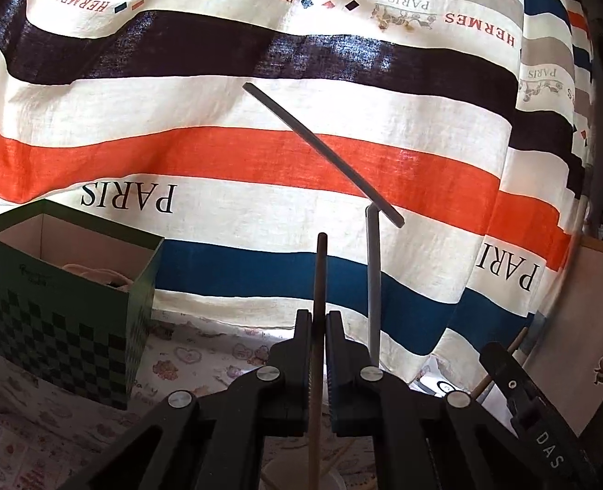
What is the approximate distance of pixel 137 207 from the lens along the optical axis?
28.7 centimetres

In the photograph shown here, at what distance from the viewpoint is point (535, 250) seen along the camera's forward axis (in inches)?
9.76

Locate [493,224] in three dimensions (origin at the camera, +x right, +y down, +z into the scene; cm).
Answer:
(25.1, -2.6, 31.0)

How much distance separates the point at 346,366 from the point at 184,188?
0.934ft

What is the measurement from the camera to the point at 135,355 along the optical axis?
0.710ft

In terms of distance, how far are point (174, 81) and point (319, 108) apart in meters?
0.156

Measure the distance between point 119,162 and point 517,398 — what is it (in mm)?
373

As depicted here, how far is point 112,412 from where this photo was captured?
205mm

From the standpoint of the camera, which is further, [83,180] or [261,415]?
[83,180]

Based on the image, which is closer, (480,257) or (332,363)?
(332,363)

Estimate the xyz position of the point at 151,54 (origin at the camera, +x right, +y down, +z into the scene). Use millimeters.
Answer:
(-129, -160, 174)

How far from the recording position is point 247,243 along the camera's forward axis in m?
0.321

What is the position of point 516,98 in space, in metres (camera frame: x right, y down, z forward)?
(0.238, -0.165, 0.218)

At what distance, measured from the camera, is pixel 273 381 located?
0.241 ft

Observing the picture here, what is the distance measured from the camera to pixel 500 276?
0.287m

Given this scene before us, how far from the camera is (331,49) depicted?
0.264m

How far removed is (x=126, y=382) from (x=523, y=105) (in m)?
0.554

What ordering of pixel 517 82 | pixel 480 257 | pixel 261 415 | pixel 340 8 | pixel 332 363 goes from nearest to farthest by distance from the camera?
pixel 261 415 < pixel 332 363 < pixel 517 82 < pixel 340 8 < pixel 480 257

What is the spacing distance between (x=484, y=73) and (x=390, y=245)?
0.221 meters

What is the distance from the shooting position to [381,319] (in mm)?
308

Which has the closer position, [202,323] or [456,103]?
[456,103]

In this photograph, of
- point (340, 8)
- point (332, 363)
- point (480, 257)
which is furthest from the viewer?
point (480, 257)

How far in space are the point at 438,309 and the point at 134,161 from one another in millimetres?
360
